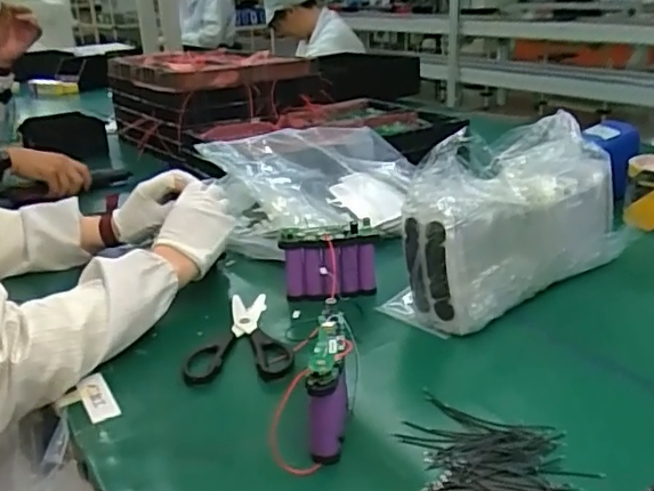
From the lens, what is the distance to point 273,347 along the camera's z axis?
0.70 m

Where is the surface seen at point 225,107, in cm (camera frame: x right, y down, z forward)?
(-23.3, -31.5, 147.1)

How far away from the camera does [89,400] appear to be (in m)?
0.62

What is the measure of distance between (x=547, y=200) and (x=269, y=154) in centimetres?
42.5

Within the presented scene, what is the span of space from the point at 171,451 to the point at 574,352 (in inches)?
19.13

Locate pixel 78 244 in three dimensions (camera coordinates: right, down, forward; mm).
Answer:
(-362, -1, 934)

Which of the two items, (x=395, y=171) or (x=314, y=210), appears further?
(x=395, y=171)

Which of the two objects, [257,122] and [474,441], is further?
[257,122]

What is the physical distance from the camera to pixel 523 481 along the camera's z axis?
0.50 metres

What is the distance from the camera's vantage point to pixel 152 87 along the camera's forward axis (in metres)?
1.51

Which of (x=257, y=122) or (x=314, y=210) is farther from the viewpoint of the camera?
(x=257, y=122)

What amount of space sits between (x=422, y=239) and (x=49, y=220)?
0.57 metres

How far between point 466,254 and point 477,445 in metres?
0.21

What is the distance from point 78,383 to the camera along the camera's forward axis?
64.3 cm

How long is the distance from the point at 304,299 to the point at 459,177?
0.825 feet

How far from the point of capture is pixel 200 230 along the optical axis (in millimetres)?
804

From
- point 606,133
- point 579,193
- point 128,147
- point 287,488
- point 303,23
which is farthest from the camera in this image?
point 303,23

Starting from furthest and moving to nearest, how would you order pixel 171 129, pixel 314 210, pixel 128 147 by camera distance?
pixel 128 147
pixel 171 129
pixel 314 210

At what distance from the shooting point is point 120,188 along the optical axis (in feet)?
4.49

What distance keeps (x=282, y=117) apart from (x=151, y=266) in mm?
800

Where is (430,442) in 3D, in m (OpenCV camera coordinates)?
(0.088, 0.168, 0.546)

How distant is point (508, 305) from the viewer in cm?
72.8

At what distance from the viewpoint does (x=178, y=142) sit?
145.7cm
